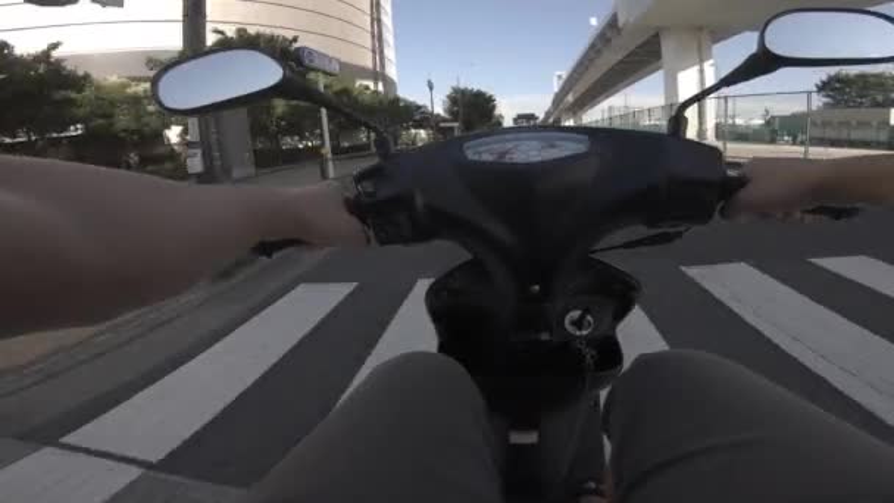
**Need depth of the mirror housing at [243, 87] from the camera. Use cm. Digits only.**
83.4

